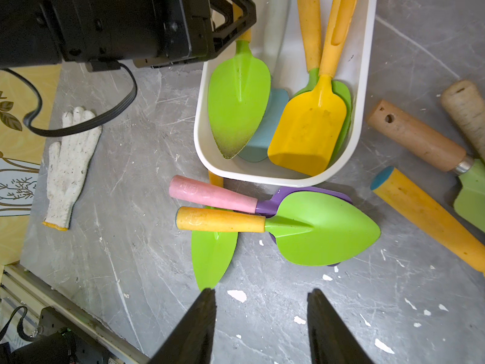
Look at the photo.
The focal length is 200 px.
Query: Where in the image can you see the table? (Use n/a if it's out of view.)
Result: (137, 176)
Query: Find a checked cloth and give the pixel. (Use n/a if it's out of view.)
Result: n/a
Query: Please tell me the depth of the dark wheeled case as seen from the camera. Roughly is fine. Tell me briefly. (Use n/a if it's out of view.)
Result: n/a
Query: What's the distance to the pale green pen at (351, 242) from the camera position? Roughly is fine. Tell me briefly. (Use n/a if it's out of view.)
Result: n/a
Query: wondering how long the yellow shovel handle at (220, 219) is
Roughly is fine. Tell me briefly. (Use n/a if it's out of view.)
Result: 4 inches.
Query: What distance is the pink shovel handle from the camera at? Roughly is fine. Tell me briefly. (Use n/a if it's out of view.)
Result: It's 9 inches away.
